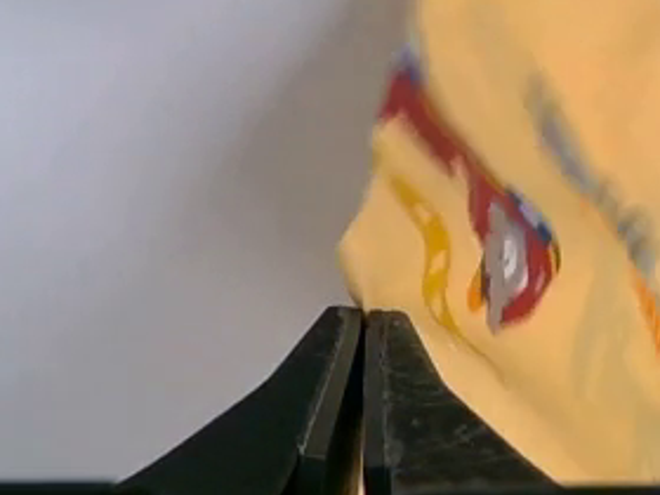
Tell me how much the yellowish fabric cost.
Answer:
I can't tell its price from a photo.
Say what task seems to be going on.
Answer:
Gripping or moving a cloth
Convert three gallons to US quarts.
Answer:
Three US gallons equal 12 US quarts.
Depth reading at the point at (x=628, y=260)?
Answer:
About 40.6 cm.
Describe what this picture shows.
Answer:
A dark two-fingered gripper is at the edge of a yellow-orange cloth with a colorful printed or painted pattern, against a plain pale grey surface.
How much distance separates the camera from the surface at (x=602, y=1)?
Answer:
About 41.1 cm.
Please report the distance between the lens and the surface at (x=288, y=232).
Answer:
About 38.4 cm.
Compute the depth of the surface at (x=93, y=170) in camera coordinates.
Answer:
About 36.9 cm.
